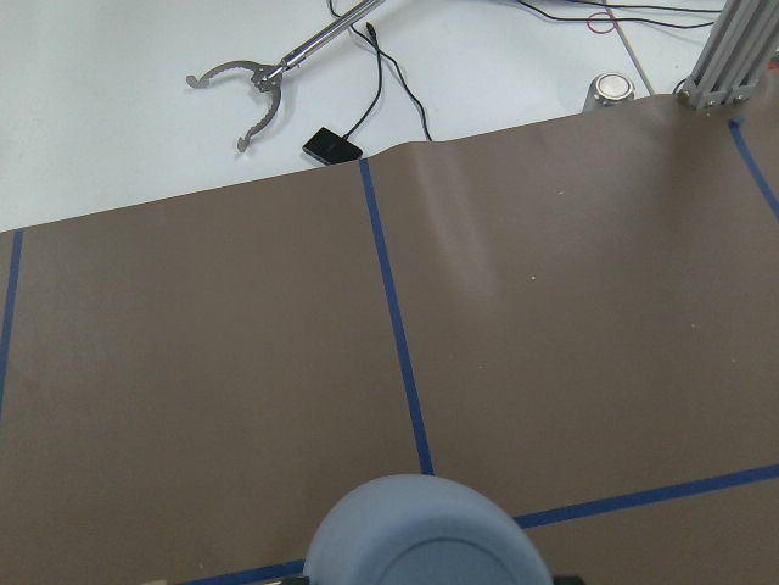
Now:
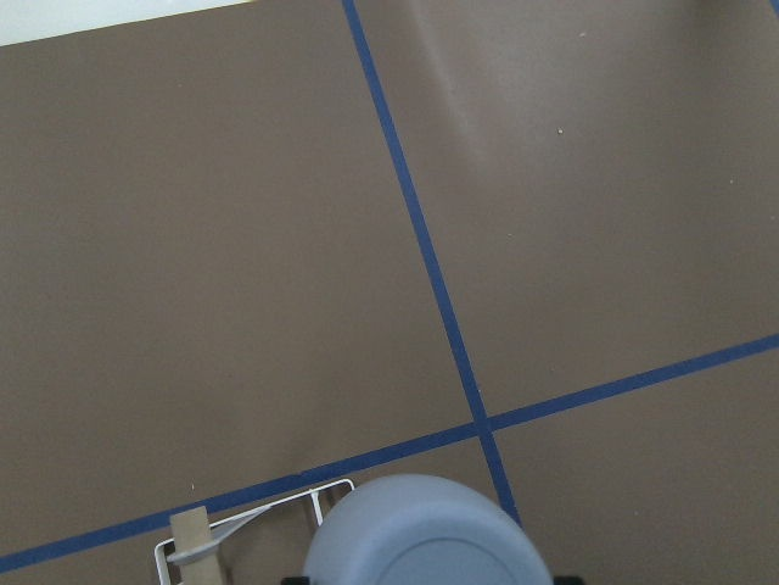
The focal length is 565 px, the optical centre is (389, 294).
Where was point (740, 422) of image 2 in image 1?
[686, 556]
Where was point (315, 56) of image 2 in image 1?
[336, 215]
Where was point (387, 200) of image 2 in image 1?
[380, 334]
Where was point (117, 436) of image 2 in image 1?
[150, 516]
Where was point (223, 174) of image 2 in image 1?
[255, 309]
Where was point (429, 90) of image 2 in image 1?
[424, 242]
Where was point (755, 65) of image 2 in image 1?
[725, 217]
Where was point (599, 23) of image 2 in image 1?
[577, 183]
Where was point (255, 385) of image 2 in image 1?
[257, 483]
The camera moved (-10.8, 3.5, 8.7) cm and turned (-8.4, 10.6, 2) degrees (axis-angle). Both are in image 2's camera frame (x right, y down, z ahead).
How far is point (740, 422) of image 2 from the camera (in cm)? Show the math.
Match in image 1: (686, 556)
Lens distortion: small
With the camera's turn undone = (686, 556) rotated by (8.4, -10.6, -2) degrees = (558, 439)
Disparity in x = 558 − 740 = -182 px
Pixels from centre = 558 − 389 = 169 px
Depth = (focal length × move right − pixels from centre × move ahead) ÷ disparity = (565 × (-10.8) − 169 × 8.7) ÷ (-182) = (-6102 − 1470.3) ÷ (-182) = -7572.3 ÷ (-182) = 41.6 cm
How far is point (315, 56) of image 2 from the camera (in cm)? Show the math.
Match in image 1: (336, 215)
Lens distortion: small
With the camera's turn undone = (336, 215) rotated by (8.4, -10.6, -2) degrees = (219, 127)
Disparity in x = 219 − 315 = -96 px
Pixels from centre = 219 − 389 = -170 px
Depth = (focal length × move right − pixels from centre × move ahead) ÷ disparity = (565 × (-10.8) − (-170) × 8.7) ÷ (-96) = (-6102 − (-1479)) ÷ (-96) = -4623 ÷ (-96) = 48.2 cm
